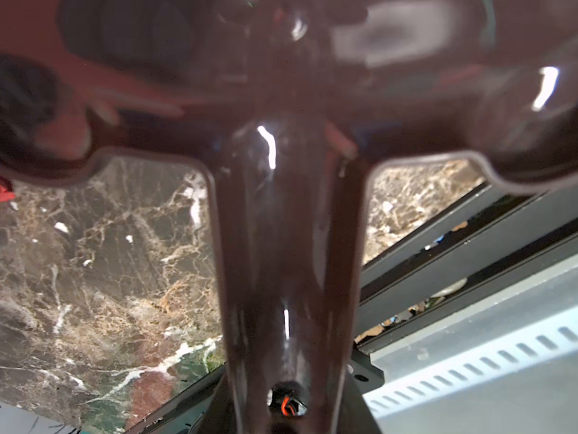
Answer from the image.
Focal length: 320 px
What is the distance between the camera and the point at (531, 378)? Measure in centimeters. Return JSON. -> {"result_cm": 20.5}
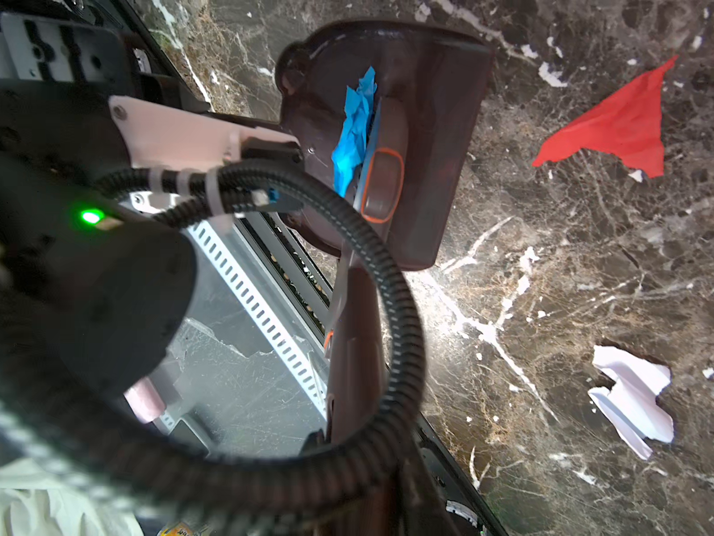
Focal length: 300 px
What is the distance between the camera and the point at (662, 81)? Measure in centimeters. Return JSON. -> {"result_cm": 18.9}
